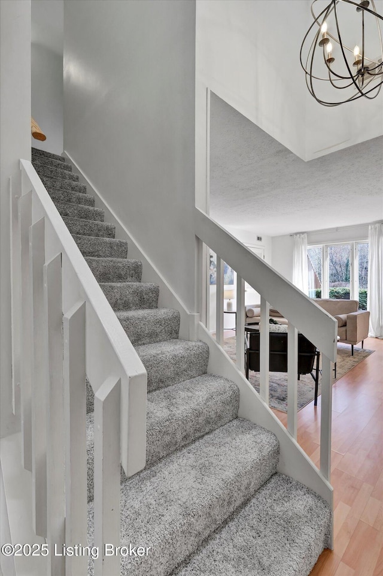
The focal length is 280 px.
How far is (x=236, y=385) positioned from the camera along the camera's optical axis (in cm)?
158

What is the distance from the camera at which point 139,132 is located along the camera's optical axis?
2305 millimetres

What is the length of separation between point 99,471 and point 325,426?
1.13m

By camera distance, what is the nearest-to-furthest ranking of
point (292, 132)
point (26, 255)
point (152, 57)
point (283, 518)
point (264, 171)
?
point (26, 255)
point (283, 518)
point (152, 57)
point (292, 132)
point (264, 171)

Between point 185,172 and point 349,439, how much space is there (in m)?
2.29

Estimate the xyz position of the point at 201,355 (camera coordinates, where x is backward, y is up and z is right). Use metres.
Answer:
(-1.70, -0.40, 0.06)

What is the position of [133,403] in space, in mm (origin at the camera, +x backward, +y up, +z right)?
(-425, -173, -86)

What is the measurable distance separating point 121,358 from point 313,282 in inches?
303

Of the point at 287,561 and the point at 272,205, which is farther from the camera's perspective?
the point at 272,205

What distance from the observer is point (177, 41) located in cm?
191

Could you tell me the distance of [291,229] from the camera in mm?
7000

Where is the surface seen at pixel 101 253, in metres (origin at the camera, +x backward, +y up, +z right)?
(-2.31, 0.28, -0.73)

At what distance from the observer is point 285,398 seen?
113 inches

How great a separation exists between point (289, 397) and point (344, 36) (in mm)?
3042

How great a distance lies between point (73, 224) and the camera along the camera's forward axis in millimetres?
2361

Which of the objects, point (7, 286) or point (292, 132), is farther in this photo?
point (292, 132)

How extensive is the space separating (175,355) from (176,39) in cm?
208

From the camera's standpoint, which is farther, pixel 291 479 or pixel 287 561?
pixel 291 479

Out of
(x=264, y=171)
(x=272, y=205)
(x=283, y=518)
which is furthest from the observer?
(x=272, y=205)

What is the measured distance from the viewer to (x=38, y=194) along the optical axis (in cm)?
85

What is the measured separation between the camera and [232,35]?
1966 mm

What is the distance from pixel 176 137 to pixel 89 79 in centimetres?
186

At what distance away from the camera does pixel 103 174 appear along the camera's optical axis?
2.84 m
